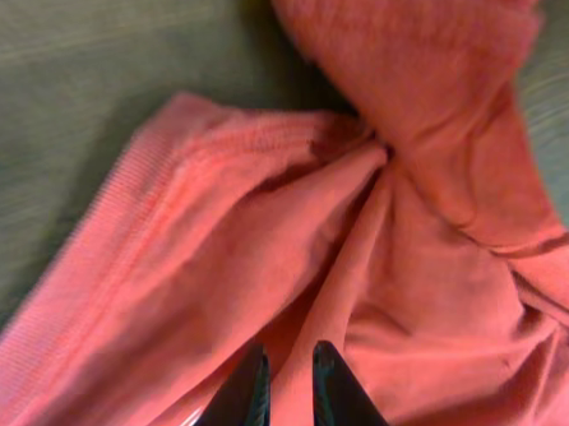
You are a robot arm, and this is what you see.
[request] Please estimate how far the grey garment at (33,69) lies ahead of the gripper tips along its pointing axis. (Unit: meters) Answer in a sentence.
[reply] The forward distance from the fingertips along the gripper's pointing direction to the grey garment at (33,69) is 0.081 m.
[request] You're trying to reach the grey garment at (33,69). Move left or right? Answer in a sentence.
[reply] To grasp the grey garment at (33,69), the jaws have to slide left.
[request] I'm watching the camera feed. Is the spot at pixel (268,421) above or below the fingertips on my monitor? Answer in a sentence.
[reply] The spot at pixel (268,421) appears below the fingertips in the picture.
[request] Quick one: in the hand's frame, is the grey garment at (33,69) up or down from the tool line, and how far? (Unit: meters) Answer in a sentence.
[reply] The up/down move of the end effector in its own frame that lines it up with the grey garment at (33,69) is 0.055 m up.
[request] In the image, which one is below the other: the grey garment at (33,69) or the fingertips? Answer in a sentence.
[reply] In the image, the fingertips are below the grey garment at (33,69).
